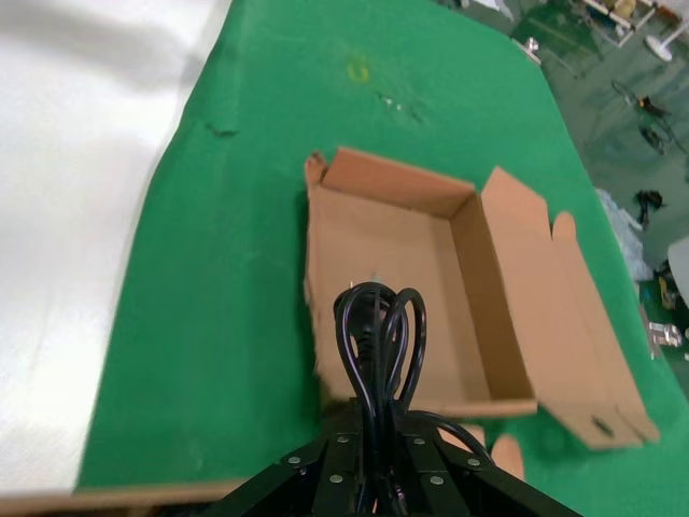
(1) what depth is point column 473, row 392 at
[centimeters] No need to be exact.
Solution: 41
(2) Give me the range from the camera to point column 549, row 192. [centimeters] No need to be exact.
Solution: 65
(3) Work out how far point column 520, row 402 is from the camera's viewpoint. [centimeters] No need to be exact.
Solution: 36
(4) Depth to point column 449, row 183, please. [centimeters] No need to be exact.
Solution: 47
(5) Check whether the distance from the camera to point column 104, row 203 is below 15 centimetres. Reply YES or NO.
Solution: NO.
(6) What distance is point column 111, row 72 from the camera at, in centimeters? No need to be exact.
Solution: 43
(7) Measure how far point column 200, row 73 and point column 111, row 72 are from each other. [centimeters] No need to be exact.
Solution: 9
